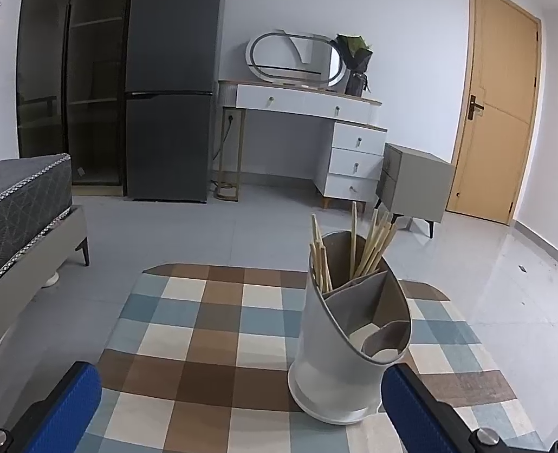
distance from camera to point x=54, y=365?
0.673 metres
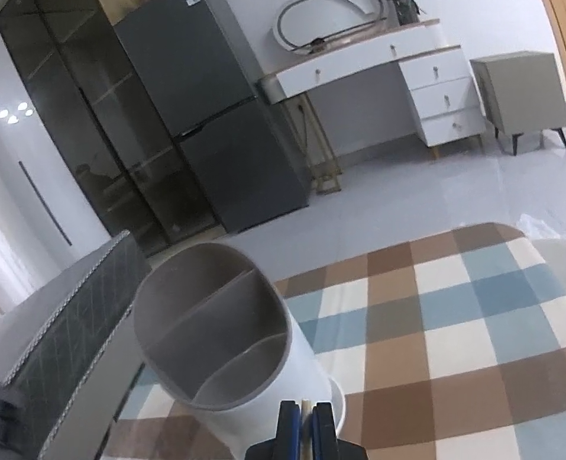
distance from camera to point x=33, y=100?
1.918 metres
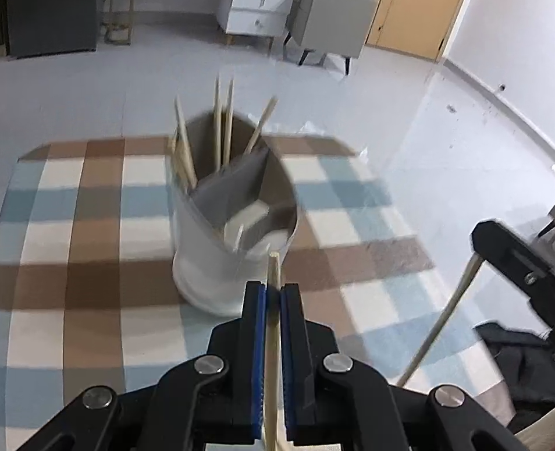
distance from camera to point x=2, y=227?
0.355 metres
